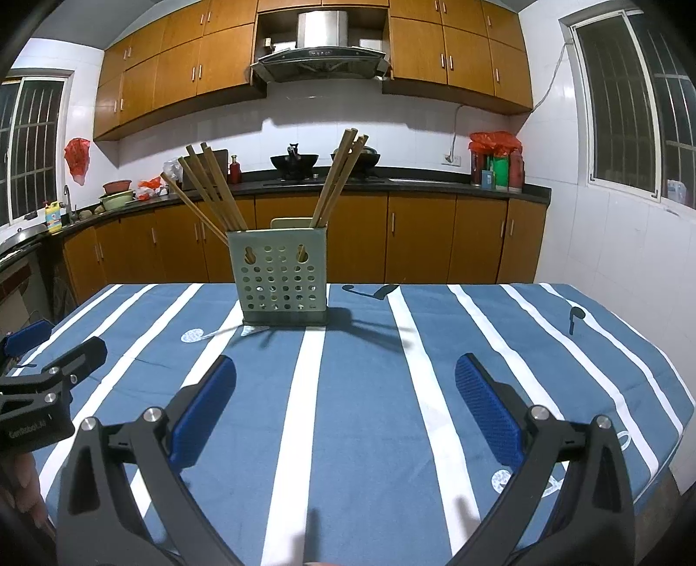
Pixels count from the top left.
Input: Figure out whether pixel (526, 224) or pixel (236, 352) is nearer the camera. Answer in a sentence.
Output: Pixel (236, 352) is closer to the camera.
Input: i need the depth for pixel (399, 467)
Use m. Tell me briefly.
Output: 0.18 m.
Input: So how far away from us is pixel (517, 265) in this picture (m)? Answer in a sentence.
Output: That's 1.61 m.
